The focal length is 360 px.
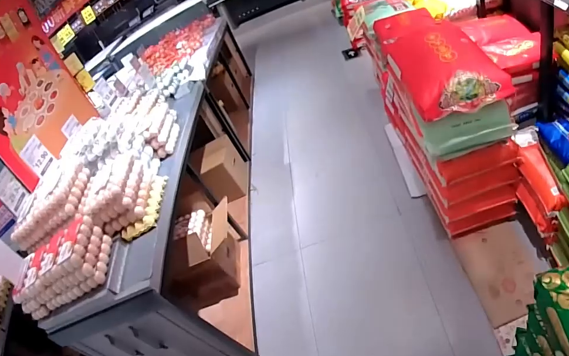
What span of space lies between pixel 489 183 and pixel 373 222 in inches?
25.82

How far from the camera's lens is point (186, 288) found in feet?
5.814

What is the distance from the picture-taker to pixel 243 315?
1.752 metres

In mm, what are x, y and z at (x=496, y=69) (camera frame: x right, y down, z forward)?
(730, -431, 1110)

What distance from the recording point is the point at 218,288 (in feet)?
5.849

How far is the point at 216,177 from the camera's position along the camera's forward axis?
2.289m

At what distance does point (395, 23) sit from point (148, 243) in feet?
5.125

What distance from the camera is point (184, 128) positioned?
1803 mm

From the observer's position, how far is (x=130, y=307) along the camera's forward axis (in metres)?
1.234

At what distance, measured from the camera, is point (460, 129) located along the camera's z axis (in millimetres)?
1192

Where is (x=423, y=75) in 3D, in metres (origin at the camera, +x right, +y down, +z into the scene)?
(0.486, -0.397, 1.234)

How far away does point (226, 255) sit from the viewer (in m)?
1.855

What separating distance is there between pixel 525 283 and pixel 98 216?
1.787 metres

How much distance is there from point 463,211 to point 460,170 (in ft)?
0.752

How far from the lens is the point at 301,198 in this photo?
87.54 inches

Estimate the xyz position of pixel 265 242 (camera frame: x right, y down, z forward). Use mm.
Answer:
(-117, 373, 2105)
